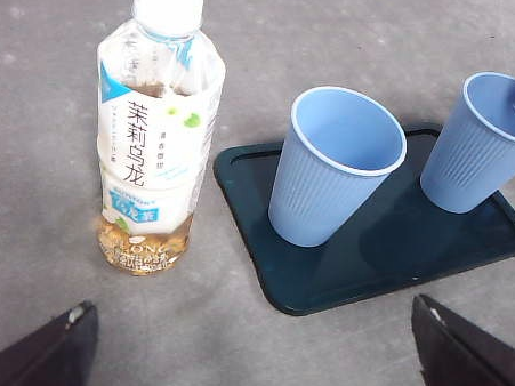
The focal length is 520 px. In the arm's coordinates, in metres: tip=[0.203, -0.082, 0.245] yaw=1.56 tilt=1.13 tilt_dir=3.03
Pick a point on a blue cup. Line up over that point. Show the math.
Blue cup: at (345, 143)
Spot straight below the gripper: below the picture
Error right in the picture ~ 0.096 m
Error up in the picture ~ 0.236 m
Picture right, in the arm's axes = (cos(yaw), sin(yaw)) = (cos(1.56), sin(1.56)) = (0.011, 1.000)
Picture up, in the arm's axes = (-sin(yaw), cos(yaw)) = (-1.000, 0.011)
Move = error right * picture right + error up * picture up = 0.096 * (0.011, 1.000) + 0.236 * (-1.000, 0.011) = (-0.235, 0.099) m
Goal = tip + move = (0.203, -0.082) + (-0.235, 0.099) = (-0.032, 0.017) m
Length of the move = sqrt((-0.235)**2 + 0.099**2) = 0.255 m
Already lined up (within 0.02 m)? 0.255 >= 0.02, so no
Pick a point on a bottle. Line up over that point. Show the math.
Bottle: at (160, 67)
Spot straight below the gripper: below the picture
Error right in the picture ~ -0.040 m
Error up in the picture ~ 0.143 m
Picture right, in the arm's axes = (cos(yaw), sin(yaw)) = (cos(1.56), sin(1.56)) = (0.011, 1.000)
Picture up, in the arm's axes = (-sin(yaw), cos(yaw)) = (-1.000, 0.011)
Move = error right * picture right + error up * picture up = -0.040 * (0.011, 1.000) + 0.143 * (-1.000, 0.011) = (-0.143, -0.038) m
Goal = tip + move = (0.203, -0.082) + (-0.143, -0.038) = (0.060, -0.120) m
Length of the move = sqrt((-0.143)**2 + (-0.038)**2) = 0.148 m
Already lined up (within 0.02 m)? 0.148 >= 0.02, so no
